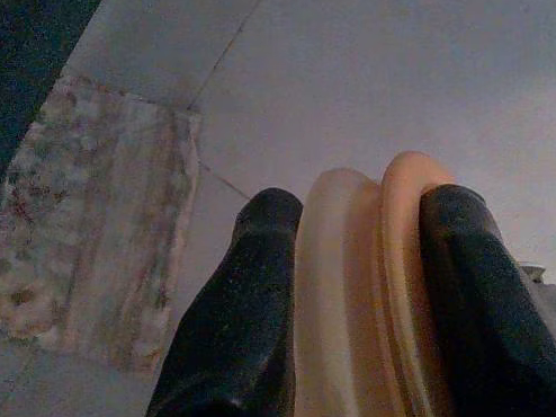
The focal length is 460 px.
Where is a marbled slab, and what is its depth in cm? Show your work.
Pixel: (84, 228)
Edges: (57, 349), (127, 96)
Apparent size = sqrt((127 - 57)^2 + (349 - 96)^2) = 263 px
True size: about 41.2 cm
Depth = focal length * true size / apparent size = 460 * 41.2 / 263 = 72.1 cm
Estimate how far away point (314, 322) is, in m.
0.068
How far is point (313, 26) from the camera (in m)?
0.646
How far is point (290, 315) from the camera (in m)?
0.065
